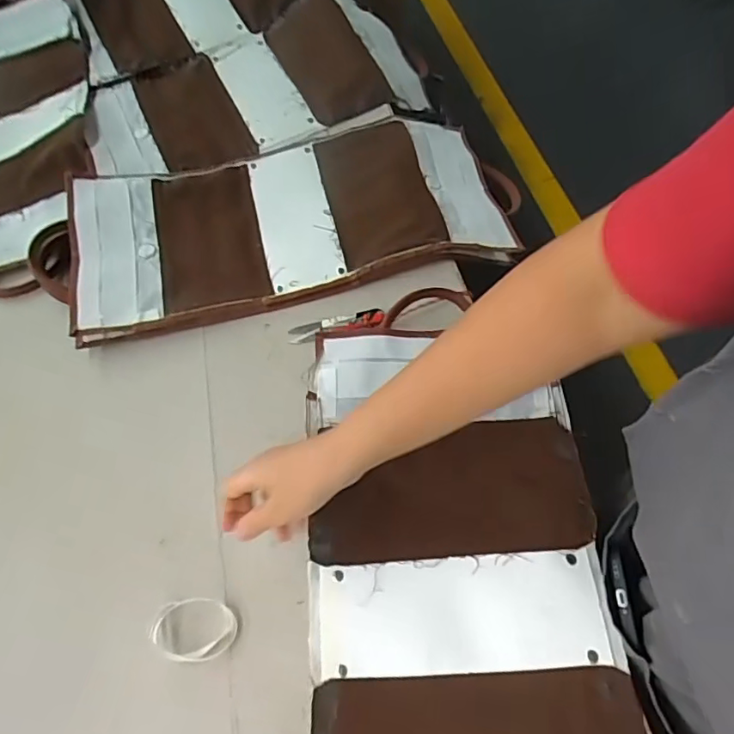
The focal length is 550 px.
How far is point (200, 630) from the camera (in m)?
0.47
